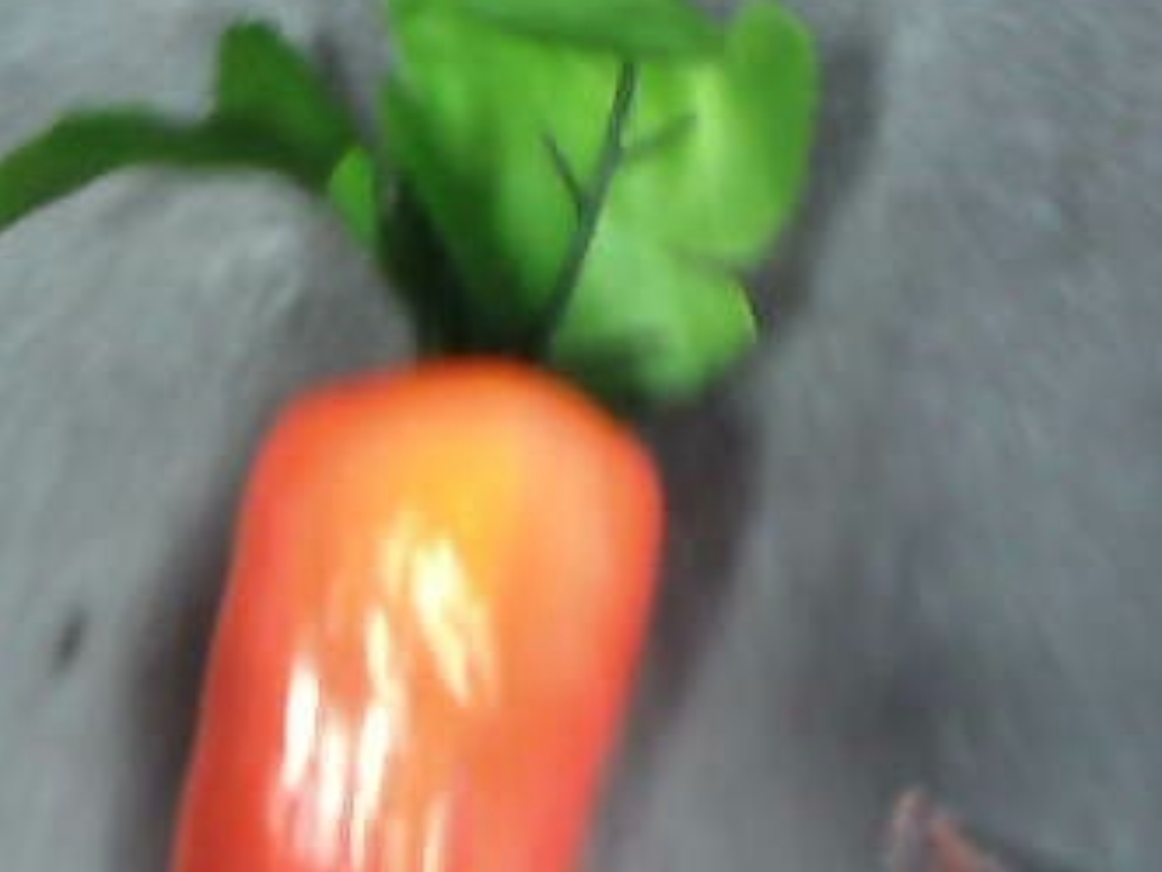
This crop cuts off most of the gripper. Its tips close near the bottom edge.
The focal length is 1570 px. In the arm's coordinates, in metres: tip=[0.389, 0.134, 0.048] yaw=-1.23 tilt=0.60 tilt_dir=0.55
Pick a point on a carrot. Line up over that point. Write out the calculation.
Carrot: at (386, 821)
Going straight down, the gripper lands at: (359, 839)
Error right in the picture ≈ 0.003 m
Error up in the picture ≈ 0.001 m
Picture right, in the arm's axes = (cos(yaw), sin(yaw)) = (cos(-1.23), sin(-1.23)) = (0.334, -0.942)
Picture up, in the arm's axes = (-sin(yaw), cos(yaw)) = (0.942, 0.334)
Move = error right × picture right + error up × picture up = 0.003 × (0.334, -0.942) + 0.001 × (0.942, 0.334) = (0.002, -0.002) m
New position = tip + move = (0.389, 0.134) + (0.002, -0.002) = (0.391, 0.132) m
Length of the move = √(0.002² + (-0.002)²) = 0.003 m
Lined up before the move (within 0.02 m)? 0.003 < 0.02, so yes
